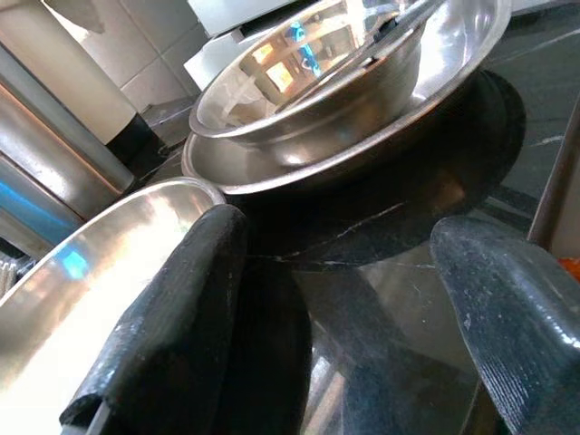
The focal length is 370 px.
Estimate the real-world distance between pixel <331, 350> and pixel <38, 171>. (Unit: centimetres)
Approximately 26.9 cm.
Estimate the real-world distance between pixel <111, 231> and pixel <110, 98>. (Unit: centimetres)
Approximately 24.3 cm.
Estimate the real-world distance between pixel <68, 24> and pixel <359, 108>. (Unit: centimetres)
Approximately 39.9 cm.
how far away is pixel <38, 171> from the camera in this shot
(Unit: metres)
Approximately 0.276 m.
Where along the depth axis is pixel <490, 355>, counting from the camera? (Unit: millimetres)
Approximately 65 mm.
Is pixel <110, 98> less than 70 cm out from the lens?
Yes.
